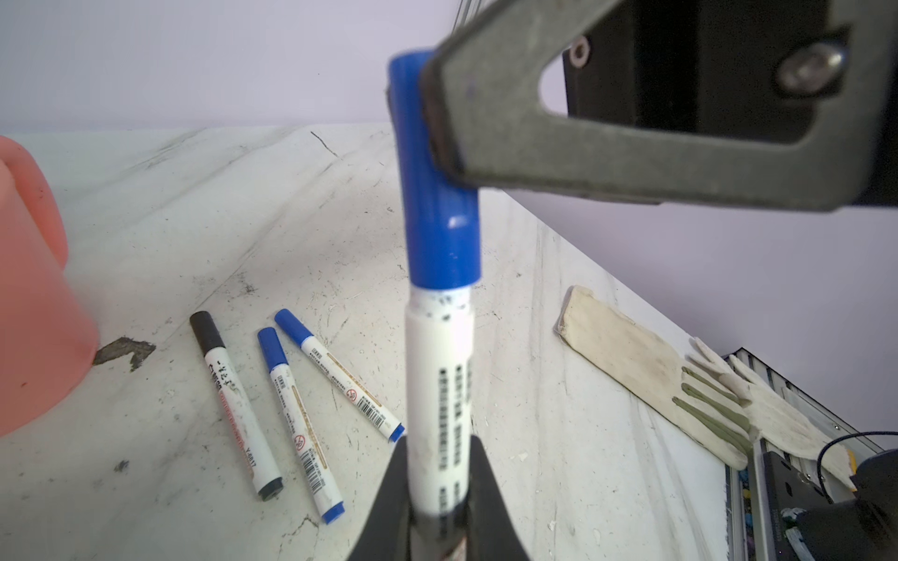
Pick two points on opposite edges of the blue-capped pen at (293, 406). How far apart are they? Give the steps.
Physical span: about 13.8 cm
Edges: (264, 328), (335, 519)
Span in the image = sqrt((335 - 264)^2 + (519 - 328)^2) = 204 px
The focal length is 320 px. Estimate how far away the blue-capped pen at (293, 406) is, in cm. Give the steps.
Depth = focal length * physical span / span in the image = 320 * 13.8 / 204 = 21.6 cm
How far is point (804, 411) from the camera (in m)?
0.468
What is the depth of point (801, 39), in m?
0.052
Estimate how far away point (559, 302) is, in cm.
44.0
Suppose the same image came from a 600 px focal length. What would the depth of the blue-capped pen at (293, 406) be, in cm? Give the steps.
Depth = focal length * physical span / span in the image = 600 * 13.8 / 204 = 40.6 cm
